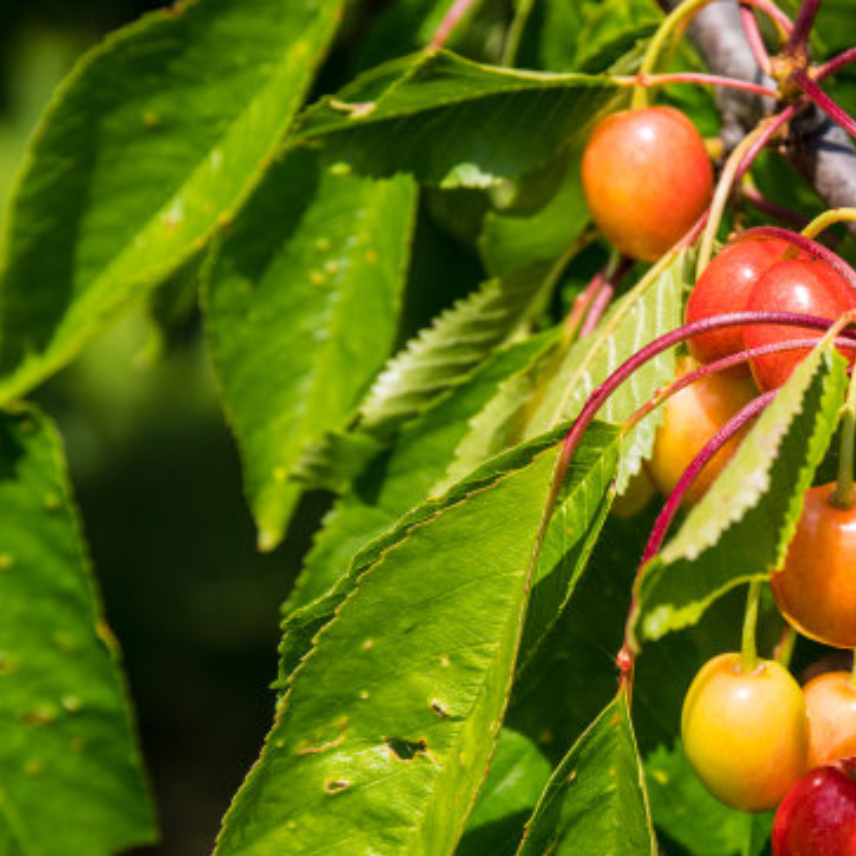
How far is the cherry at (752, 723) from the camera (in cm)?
76.3
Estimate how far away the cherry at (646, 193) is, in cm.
80.5
